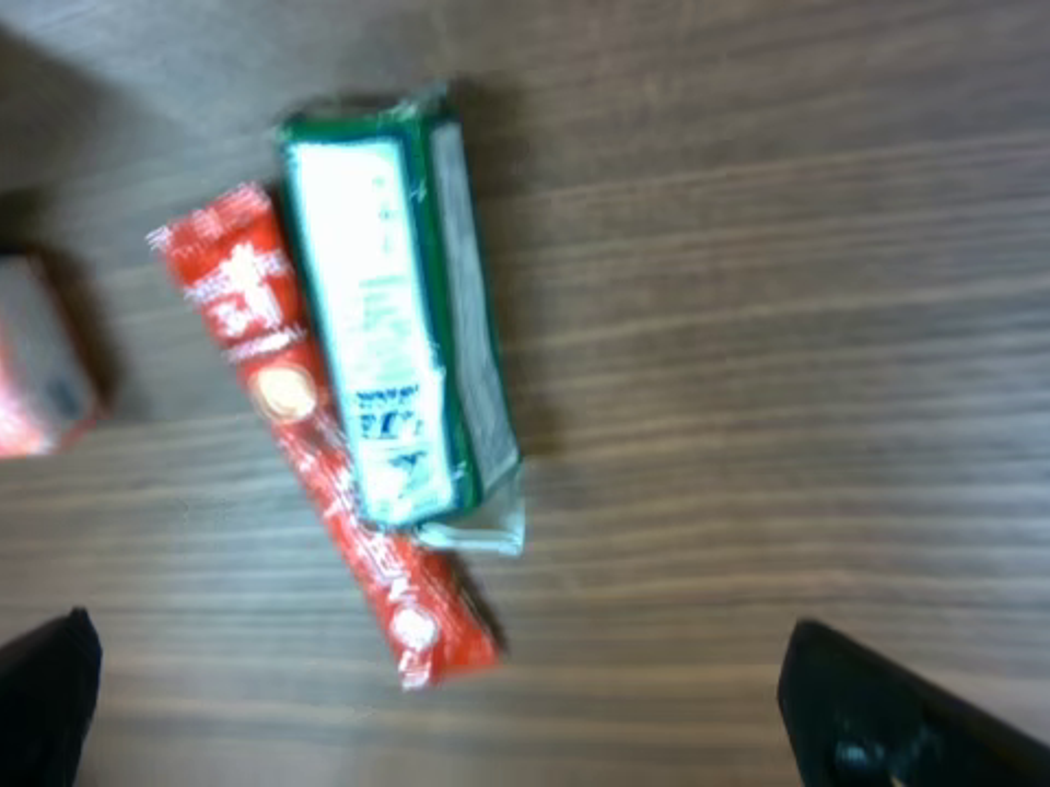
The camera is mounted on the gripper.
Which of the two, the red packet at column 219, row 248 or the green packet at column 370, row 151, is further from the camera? Comparing how far the red packet at column 219, row 248 and the green packet at column 370, row 151 are from the camera, the farther is the red packet.
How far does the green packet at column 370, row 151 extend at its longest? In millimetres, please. From one end to the other, the green packet at column 370, row 151 is roughly 106 mm.
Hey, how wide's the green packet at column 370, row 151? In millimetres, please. Measured across, the green packet at column 370, row 151 comes to 38 mm.
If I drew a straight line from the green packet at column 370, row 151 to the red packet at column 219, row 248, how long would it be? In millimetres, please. The vector from the green packet at column 370, row 151 to the red packet at column 219, row 248 has a length of 57 mm.
